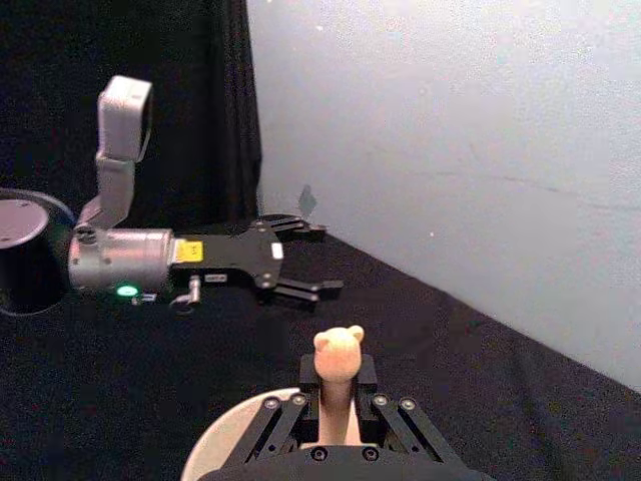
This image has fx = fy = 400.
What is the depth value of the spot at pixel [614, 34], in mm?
Approx. 351mm.
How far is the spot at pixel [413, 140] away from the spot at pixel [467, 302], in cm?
Approx. 24.1cm.
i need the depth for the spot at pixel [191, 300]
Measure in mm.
Approx. 322mm.
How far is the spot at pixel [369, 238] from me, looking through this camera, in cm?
Approx. 69.8cm.
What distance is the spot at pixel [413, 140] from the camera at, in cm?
Approx. 56.9cm.
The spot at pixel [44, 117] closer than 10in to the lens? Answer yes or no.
No.
